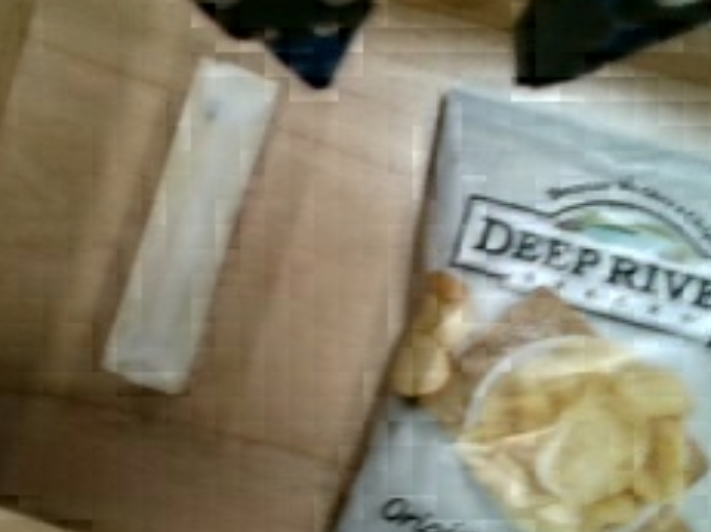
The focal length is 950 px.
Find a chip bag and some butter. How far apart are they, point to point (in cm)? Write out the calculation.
Chip bag: pixel (586, 382), depth ≈ 31.2 cm
Butter: pixel (189, 222), depth ≈ 33.5 cm
Difference in the image plane ≈ 14.3 cm
Depth difference = 33.5 - 31.2 = 2.3 cm
Total distance = √(difference in the image plane² + depth difference²) = √(14.3² + 2.3²) = 14.5 cm
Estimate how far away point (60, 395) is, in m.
0.372
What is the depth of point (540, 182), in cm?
32.7
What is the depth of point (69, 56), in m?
0.371
